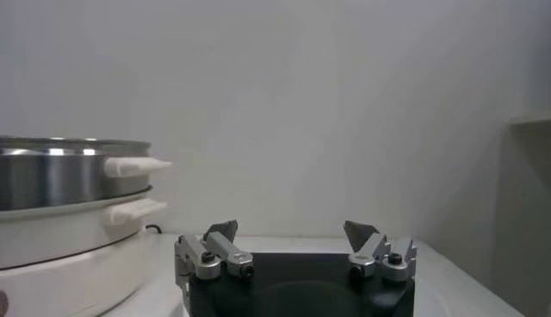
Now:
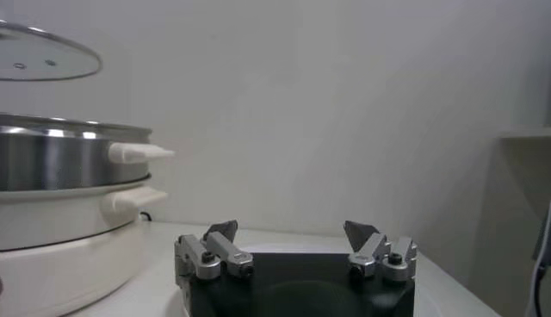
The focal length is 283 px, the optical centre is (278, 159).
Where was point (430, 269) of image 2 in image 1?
[441, 267]
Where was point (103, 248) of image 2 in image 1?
[106, 261]
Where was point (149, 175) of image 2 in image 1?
[150, 187]
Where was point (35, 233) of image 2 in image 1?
[38, 248]
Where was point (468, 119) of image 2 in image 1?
[473, 111]
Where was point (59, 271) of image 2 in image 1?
[64, 285]
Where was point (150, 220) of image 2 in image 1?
[160, 233]
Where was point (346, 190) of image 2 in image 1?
[352, 192]
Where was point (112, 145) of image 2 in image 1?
[108, 160]
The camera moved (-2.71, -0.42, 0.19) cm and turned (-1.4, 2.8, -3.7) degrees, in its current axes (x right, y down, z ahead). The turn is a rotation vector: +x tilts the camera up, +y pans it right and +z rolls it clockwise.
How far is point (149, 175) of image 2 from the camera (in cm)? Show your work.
Match in image 1: (150, 187)
Lens distortion: small
Without the rotation = (150, 187) rotated by (1.4, -2.8, 3.7) degrees = (132, 172)
Shift in x = 132 - 149 = -17 px
Pixels from centre = 132 - 278 = -146 px
Depth = (focal length × move right - pixels from centre × move ahead) / shift = (283 × (-2.71) - (-146) × 0.19) / (-17) = (-766.93 - (-27.74)) / (-17) = -739.19 / (-17) = 43.5 cm
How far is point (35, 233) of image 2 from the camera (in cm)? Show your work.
Match in image 1: (38, 248)
Lens distortion: small
Without the rotation = (38, 248) rotated by (1.4, -2.8, 3.7) degrees = (10, 228)
Shift in x = 10 - 35 = -25 px
Pixels from centre = 10 - 278 = -268 px
Depth = (focal length × move right - pixels from centre × move ahead) / shift = (283 × (-2.71) - (-268) × 0.19) / (-25) = (-766.93 - (-50.92)) / (-25) = -716.01 / (-25) = 28.6 cm
